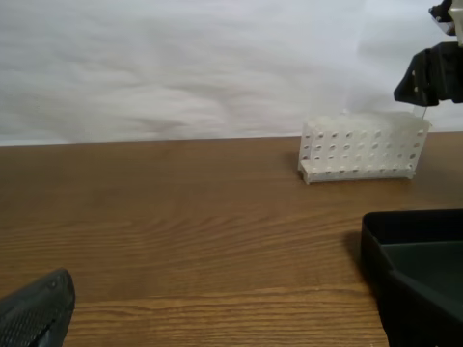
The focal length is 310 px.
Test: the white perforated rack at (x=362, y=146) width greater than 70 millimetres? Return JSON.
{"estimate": true}
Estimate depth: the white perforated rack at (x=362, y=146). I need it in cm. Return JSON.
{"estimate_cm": 46.3}
